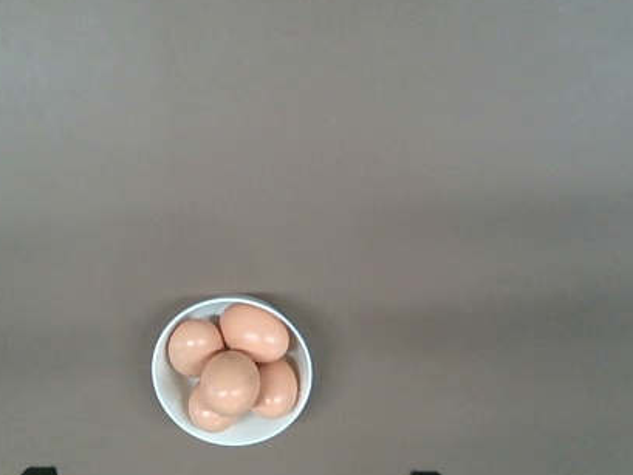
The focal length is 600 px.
A vertical line starts at the photo's centre and slides sideways. To cross the bowl at pixel column 172, row 387 before reaching a side edge, which way should it slide, right or left?
Left.
Compared with the left side of the image, does the right side show less or more of the bowl at pixel column 172, row 387?
Less.
Would a sleeve tailored to the egg at pixel column 251, row 331 be too loose on the bowl at pixel column 172, row 387?
No.
